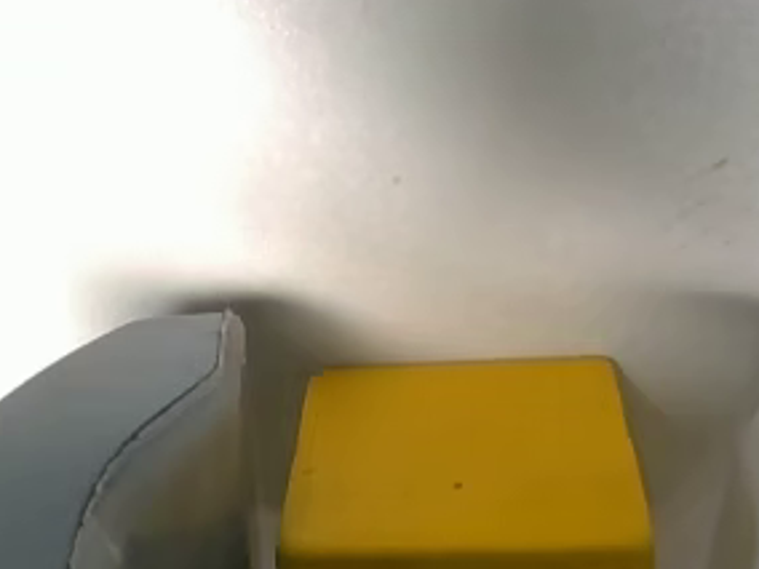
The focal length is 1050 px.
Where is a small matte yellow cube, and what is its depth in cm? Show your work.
Position in the image: (466, 540)
Opposite edges: (278, 559), (649, 543)
Apparent size = √((649 - 278)² + (559 - 543)²) = 371 px
Physical size ≈ 4.0 cm
Depth = focal length · physical size / apparent size = 1050 · 4.0 / 371 = 11.3 cm
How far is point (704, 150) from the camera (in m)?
0.122
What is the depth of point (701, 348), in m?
0.136
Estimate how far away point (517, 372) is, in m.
0.138
